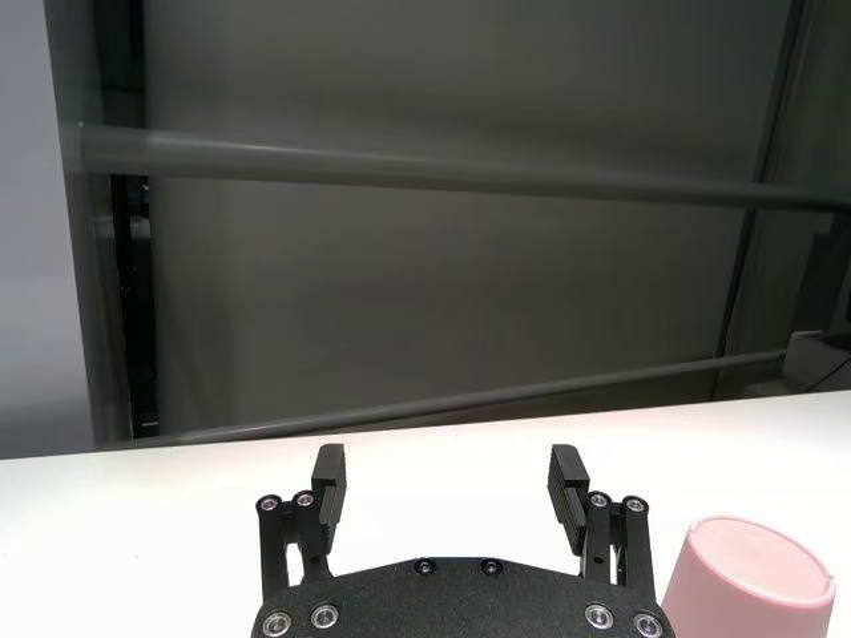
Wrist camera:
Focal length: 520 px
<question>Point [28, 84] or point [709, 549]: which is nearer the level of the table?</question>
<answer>point [709, 549]</answer>
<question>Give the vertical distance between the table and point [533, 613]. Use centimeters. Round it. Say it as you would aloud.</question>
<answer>fourteen centimetres</answer>
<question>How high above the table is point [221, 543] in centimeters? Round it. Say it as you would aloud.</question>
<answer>zero centimetres</answer>
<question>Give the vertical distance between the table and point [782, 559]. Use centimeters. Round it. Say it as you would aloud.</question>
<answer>eight centimetres</answer>
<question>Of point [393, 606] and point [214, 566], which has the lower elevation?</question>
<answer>point [214, 566]</answer>
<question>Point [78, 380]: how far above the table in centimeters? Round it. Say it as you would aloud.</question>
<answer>four centimetres</answer>
